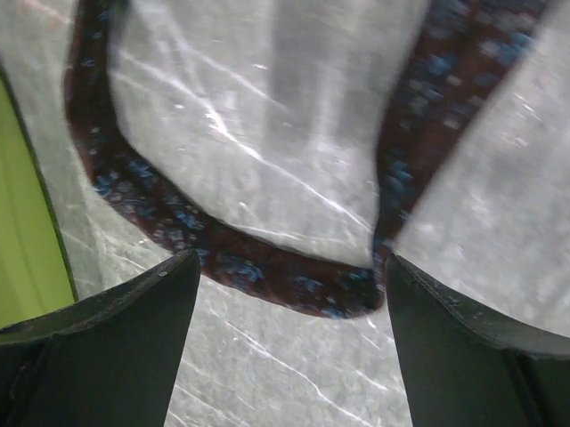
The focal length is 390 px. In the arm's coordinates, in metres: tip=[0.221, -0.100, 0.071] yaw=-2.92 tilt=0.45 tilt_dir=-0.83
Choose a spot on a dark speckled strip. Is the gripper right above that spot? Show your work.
Dark speckled strip: at (474, 37)
Where the gripper would land: (325, 192)
Error right in the picture: about 0.059 m
Error up in the picture: about 0.078 m
Picture right, in the arm's axes = (cos(yaw), sin(yaw)) = (cos(-2.92), sin(-2.92)) = (-0.976, -0.220)
Picture up, in the arm's axes = (-sin(yaw), cos(yaw)) = (0.220, -0.976)
Move = error right * picture right + error up * picture up = 0.059 * (-0.976, -0.220) + 0.078 * (0.220, -0.976) = (-0.040, -0.089) m
Goal = tip + move = (0.221, -0.100) + (-0.040, -0.089) = (0.181, -0.189) m
Distance to move = sqrt((-0.040)^2 + (-0.089)^2) = 0.098 m
Lined up (within 0.02 m)? 0.098 >= 0.02, so no
